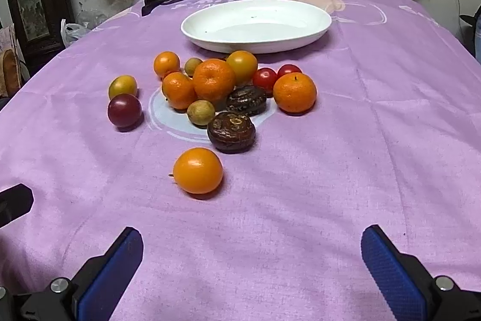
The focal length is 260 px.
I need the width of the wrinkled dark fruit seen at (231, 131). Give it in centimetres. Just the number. 4.3
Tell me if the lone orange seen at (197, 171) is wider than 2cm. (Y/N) Y.
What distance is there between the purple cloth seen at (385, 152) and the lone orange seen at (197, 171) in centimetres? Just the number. 16.1
